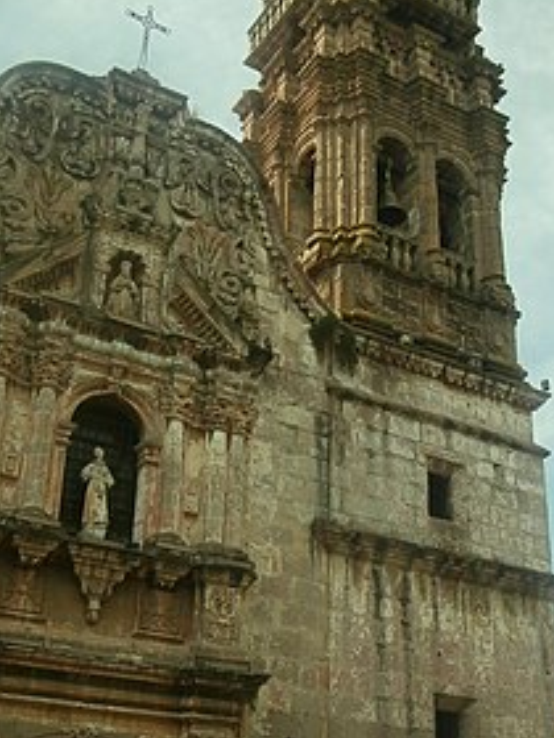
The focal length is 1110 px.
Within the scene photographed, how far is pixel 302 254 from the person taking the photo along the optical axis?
759 inches

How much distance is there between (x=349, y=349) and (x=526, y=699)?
5.66m

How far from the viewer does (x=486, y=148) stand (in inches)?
793

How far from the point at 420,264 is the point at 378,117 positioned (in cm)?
287

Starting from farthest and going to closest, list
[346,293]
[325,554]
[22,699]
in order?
[346,293] > [325,554] > [22,699]

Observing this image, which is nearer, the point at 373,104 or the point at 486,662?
the point at 486,662

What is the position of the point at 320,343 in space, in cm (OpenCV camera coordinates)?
(64, -37, 1627)

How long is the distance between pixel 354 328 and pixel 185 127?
3837 mm

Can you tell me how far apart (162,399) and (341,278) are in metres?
4.46

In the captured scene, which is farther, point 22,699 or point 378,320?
point 378,320

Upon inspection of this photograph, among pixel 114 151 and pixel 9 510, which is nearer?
pixel 9 510

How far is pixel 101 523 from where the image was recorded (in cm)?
1321

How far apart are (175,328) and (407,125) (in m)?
7.30

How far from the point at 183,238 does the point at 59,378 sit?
10.2 ft

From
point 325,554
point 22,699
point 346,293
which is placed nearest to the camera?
point 22,699

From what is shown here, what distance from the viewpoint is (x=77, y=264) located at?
48.0ft

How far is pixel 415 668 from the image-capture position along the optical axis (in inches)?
581

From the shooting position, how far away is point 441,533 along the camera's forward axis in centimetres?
1603

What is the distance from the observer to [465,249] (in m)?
19.5

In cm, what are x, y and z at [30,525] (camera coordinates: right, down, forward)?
(-273, 174, 1242)

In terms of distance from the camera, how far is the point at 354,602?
1472cm

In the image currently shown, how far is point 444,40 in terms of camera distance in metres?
21.3

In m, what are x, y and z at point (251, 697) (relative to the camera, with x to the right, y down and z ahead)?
(-0.30, 3.92, 13.21)
